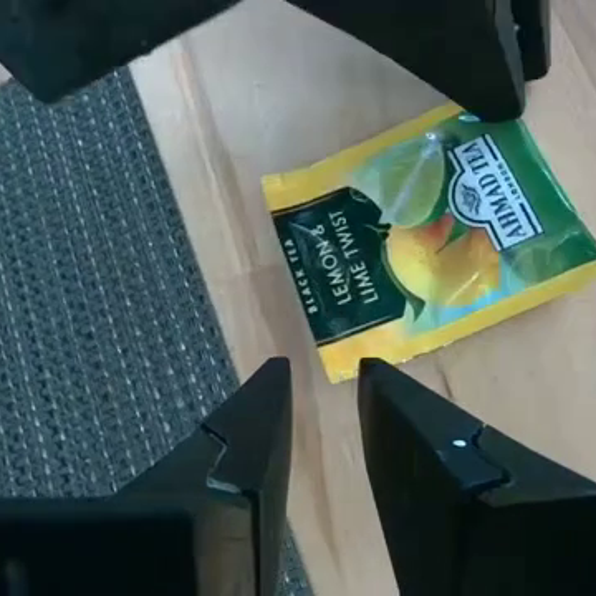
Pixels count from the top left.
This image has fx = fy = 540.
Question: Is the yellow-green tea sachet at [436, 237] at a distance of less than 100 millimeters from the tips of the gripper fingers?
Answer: yes

